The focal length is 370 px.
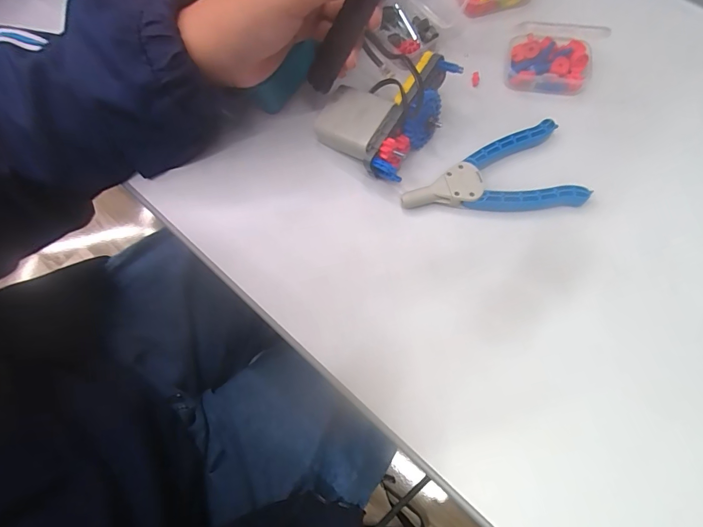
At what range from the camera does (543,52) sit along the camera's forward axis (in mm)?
305

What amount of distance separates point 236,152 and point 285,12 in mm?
120

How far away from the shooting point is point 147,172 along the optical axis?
0.303 metres

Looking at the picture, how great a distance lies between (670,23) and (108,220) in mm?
1186

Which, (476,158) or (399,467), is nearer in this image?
(476,158)

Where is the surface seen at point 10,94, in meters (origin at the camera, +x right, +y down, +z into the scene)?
(-0.223, -0.110, 0.257)

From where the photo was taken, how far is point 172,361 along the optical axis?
402 mm

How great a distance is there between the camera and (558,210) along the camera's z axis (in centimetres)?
26.9

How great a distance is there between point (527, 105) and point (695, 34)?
173 mm

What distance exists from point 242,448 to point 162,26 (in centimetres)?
34.7

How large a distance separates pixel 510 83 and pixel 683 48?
0.524 feet

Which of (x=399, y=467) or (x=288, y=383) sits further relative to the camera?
(x=399, y=467)

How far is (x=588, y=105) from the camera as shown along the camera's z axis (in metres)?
0.304

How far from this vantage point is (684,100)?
0.304 m

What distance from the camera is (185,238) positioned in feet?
0.939

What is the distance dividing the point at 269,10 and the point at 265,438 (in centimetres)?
35.3

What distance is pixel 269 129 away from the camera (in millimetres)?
317

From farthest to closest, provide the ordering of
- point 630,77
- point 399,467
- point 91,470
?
point 399,467 > point 630,77 > point 91,470

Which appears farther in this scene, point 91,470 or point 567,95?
point 567,95

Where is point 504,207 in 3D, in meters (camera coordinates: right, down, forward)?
(0.111, -0.040, 0.268)

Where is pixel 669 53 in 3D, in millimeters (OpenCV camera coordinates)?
(274, -180, 318)

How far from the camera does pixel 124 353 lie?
38.7cm

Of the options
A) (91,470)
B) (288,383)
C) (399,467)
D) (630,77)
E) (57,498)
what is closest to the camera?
(57,498)
